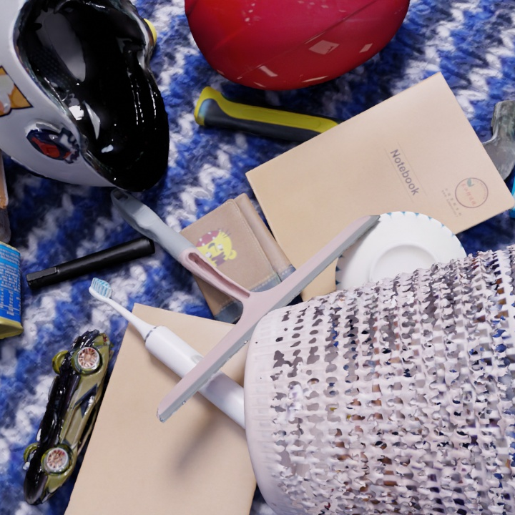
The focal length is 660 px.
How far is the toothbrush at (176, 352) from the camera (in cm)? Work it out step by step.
Opposite edges: (90, 284), (244, 409)
Physical size across the view ≈ 17.1 cm
Size in pixels = √((244 − 90)² + (409 − 284)²) = 198 px
Distance from the camera = focal length × physical size / size in pixels = 660 × 17.1 / 198 = 57.0 cm
